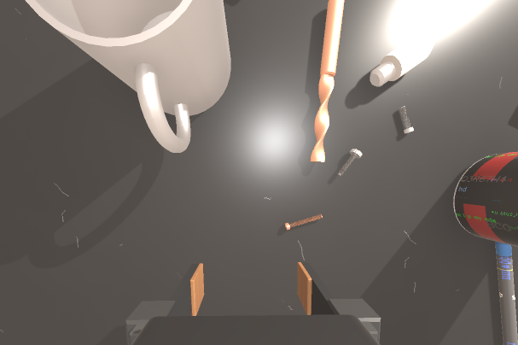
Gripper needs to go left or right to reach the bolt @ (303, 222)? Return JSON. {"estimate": "right"}
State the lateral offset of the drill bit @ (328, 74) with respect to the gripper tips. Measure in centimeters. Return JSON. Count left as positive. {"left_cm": -6.1}
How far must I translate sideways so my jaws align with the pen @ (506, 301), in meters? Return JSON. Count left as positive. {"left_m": -0.234}
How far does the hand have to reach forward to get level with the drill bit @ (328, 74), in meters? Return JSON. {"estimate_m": 0.042}
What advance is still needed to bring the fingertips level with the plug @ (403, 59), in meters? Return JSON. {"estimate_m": 0.032}
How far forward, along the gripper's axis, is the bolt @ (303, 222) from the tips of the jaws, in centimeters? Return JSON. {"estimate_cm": 4.9}
